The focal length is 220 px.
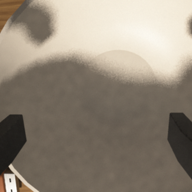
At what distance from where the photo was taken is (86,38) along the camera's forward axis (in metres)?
0.186

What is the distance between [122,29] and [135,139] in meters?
0.106

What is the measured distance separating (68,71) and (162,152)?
11.6cm

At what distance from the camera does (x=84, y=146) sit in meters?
0.212

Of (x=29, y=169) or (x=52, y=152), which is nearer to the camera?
(x=29, y=169)

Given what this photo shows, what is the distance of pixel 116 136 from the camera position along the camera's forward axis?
21.8cm

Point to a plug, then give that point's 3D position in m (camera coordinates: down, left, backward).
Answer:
(5, 183), at (0.093, 0.097, -0.238)

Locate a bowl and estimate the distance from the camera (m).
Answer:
(112, 89), 0.205 m

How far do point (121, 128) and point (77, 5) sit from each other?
0.121 metres

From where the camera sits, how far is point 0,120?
0.522ft

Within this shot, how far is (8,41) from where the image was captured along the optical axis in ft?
0.461

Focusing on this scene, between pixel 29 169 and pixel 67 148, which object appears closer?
pixel 29 169

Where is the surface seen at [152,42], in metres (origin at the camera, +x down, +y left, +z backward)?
(-0.046, -0.049, -0.185)

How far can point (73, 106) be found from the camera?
210mm

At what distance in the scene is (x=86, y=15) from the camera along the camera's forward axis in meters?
0.166

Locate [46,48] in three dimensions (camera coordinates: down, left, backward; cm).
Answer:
(-3.8, 3.9, -17.4)

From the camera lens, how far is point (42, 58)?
0.178 metres

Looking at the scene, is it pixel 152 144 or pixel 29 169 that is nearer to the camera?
pixel 29 169

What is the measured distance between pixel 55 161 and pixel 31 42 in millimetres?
103
